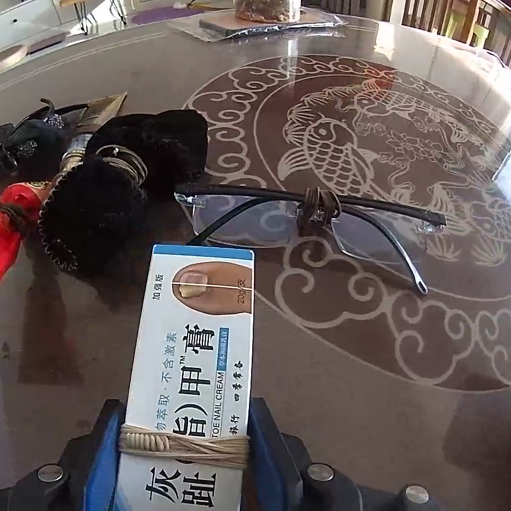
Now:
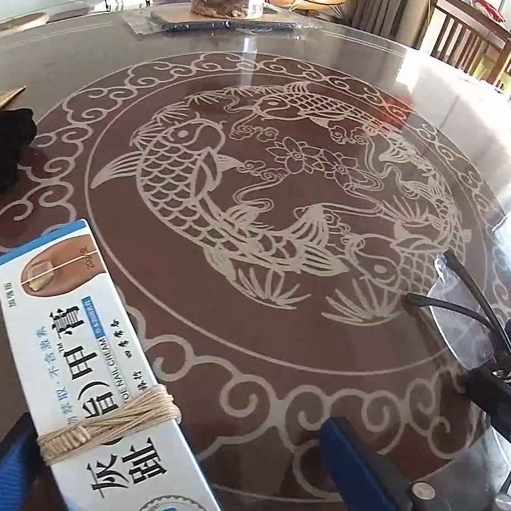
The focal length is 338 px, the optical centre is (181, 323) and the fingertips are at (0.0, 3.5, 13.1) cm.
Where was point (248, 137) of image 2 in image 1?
[369, 132]
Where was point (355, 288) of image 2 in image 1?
[480, 241]
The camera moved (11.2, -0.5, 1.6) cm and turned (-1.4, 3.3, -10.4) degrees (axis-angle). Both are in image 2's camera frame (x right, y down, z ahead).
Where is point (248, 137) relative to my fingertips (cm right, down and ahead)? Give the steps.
Match in image 1: (369, 132)
Lens distortion: too large to triangulate
Depth by eye ~ 18.4 cm
Right of the camera ~ 4.2 cm
Down from the camera ~ -11.6 cm
From the fingertips = (right, down, depth) - fingertips = (4.2, -11.6, 18.4) - (0.0, 3.5, 13.1) = (4.2, -15.1, 5.3) cm
Between the fingers? no
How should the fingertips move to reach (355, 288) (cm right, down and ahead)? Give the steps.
Match in image 1: (480, 241)
Lens distortion: too large to triangulate
Depth by eye ~ 14.5 cm
Right of the camera ~ 8.3 cm
Down from the camera ~ -1.7 cm
From the fingertips = (right, down, depth) - fingertips = (8.3, -1.7, 14.5) - (0.0, 3.5, 13.1) = (8.3, -5.2, 1.4) cm
Between the fingers? no
